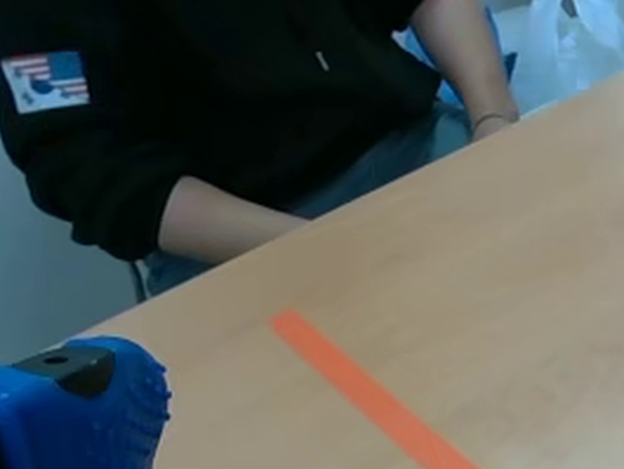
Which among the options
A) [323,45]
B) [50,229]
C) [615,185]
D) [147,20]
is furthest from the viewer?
[50,229]

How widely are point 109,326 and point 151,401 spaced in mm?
553

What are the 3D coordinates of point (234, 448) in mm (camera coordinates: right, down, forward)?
(-42, 118, 507)

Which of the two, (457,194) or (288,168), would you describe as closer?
(457,194)

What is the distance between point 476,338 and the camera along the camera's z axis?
21.18 inches

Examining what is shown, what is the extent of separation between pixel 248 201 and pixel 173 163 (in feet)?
0.25

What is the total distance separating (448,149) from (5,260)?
504 millimetres

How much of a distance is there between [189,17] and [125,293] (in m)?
0.40

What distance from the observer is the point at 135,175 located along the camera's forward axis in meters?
0.88

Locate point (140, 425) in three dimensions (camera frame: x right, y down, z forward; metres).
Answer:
(-0.020, 0.023, 0.110)

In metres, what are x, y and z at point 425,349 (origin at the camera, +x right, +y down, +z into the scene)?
(0.067, 0.068, 0.539)

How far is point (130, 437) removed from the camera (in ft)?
0.35

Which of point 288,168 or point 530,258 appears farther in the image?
point 288,168

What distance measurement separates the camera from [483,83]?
109.2cm

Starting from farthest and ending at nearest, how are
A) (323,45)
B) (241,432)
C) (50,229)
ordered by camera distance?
(50,229)
(323,45)
(241,432)

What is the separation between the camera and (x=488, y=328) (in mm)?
542

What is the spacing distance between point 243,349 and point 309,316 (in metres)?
0.05

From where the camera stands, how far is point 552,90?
6.747ft

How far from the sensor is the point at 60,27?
86.9 cm

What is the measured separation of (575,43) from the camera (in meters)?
2.00

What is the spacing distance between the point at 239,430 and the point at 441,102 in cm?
71.2

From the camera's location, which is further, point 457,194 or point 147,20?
point 147,20

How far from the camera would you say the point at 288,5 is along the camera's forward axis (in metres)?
0.96
